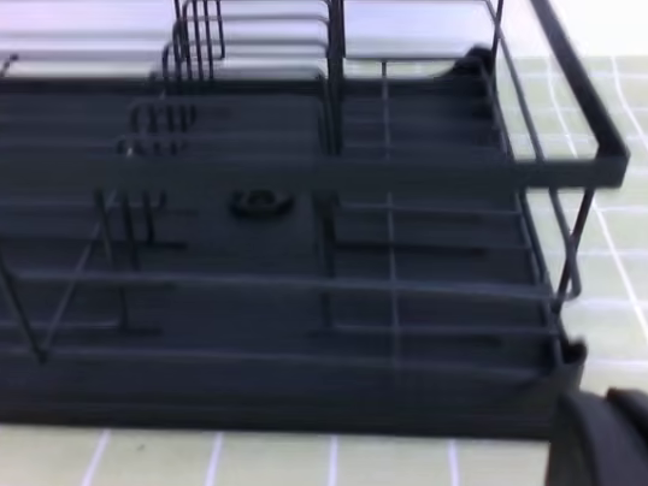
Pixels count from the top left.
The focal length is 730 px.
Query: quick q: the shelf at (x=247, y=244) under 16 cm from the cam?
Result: No.
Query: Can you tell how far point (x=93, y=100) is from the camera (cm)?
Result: 49.6 cm.
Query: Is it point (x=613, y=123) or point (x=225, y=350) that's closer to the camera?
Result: Point (x=613, y=123).
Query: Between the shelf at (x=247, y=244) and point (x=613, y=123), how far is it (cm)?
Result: 19.3 cm.
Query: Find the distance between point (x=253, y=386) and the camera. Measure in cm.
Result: 30.3 cm.
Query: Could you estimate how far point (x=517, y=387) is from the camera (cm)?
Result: 29.3 cm.
